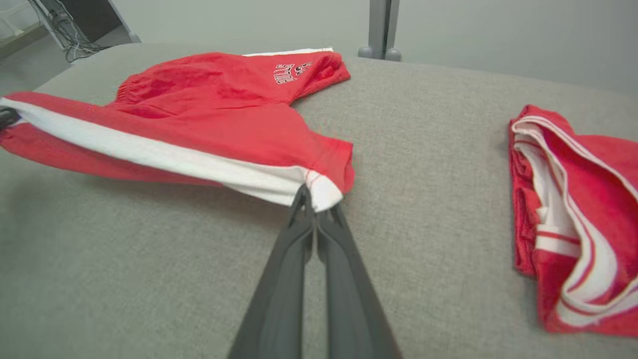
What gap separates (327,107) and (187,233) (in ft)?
0.621

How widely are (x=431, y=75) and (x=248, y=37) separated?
0.636 meters

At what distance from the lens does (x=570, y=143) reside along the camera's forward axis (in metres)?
0.179

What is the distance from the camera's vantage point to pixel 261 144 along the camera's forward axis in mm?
171

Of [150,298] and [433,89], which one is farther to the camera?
[433,89]

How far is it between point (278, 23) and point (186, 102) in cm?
53.2

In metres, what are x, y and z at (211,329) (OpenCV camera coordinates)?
(-0.072, 0.103, 0.161)

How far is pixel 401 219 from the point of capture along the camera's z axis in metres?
0.185

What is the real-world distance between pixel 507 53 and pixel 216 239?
2.121 ft

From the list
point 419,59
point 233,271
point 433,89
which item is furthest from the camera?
point 419,59

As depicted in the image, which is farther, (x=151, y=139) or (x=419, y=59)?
(x=419, y=59)

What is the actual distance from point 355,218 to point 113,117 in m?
0.211

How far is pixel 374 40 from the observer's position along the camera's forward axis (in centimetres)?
59.7

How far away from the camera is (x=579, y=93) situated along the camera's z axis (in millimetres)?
274

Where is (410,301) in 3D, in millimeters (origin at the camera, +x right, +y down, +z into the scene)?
(59, 80, 154)

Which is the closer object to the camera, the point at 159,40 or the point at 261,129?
the point at 261,129

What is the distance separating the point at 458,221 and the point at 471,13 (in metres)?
0.511

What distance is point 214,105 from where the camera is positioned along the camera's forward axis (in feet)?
0.831

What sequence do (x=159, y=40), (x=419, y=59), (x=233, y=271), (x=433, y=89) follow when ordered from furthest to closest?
(x=159, y=40) → (x=419, y=59) → (x=433, y=89) → (x=233, y=271)

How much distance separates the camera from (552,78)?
0.490m

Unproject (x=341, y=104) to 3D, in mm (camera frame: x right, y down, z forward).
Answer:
(26, -82, 279)

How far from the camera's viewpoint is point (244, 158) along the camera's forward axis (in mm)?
161

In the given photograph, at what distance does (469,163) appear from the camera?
0.692ft
